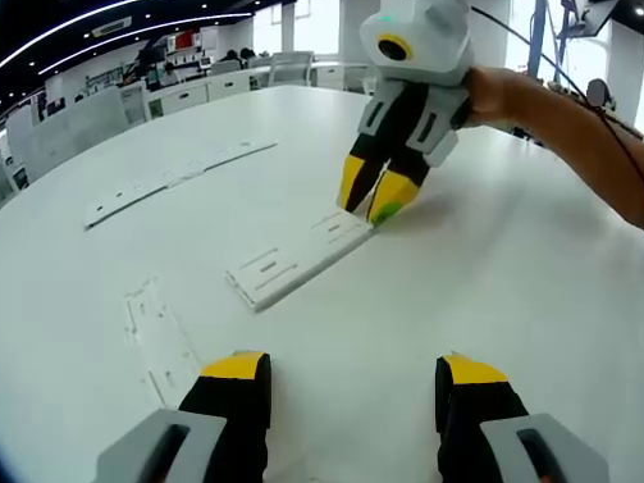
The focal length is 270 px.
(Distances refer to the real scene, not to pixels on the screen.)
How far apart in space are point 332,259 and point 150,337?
13.8cm

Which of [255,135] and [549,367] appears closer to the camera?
[549,367]

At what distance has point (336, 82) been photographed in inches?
103.93

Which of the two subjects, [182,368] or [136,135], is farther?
[136,135]

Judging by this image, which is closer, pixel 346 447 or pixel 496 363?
pixel 346 447

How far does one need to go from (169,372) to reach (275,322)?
0.072 meters

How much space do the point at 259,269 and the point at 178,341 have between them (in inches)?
2.96

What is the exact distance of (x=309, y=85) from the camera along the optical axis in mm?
2393

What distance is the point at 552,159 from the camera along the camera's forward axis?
37.6cm

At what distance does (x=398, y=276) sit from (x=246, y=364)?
0.118 meters

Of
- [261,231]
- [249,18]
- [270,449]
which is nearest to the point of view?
[270,449]

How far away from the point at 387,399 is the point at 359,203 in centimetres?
16.4

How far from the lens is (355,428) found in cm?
10.4

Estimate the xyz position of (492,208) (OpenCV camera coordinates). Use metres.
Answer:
(0.174, -0.033, 0.238)

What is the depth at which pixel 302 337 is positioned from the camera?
5.71 inches

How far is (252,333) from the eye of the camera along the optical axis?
0.481 ft

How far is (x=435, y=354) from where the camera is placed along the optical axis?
0.427 feet

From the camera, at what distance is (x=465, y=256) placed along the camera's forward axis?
7.35 inches

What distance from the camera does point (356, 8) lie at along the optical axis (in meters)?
3.058

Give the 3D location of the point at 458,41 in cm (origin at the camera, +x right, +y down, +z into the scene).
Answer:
(9.5, -14.3, 13.7)

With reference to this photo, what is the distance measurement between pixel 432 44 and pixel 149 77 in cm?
601.1

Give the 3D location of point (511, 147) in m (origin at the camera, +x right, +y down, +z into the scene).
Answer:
(0.355, -0.175, 0.400)

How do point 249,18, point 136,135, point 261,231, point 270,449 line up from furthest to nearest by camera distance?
point 249,18 > point 136,135 > point 261,231 > point 270,449
